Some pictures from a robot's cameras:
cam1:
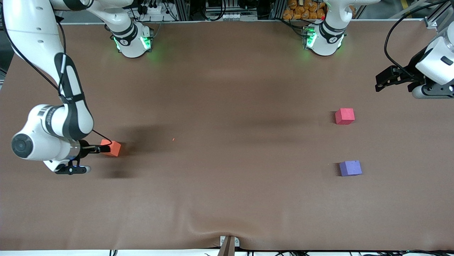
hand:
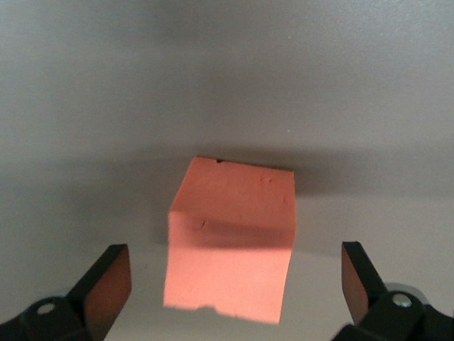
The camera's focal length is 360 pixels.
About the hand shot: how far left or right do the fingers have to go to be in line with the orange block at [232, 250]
0.003 m left.
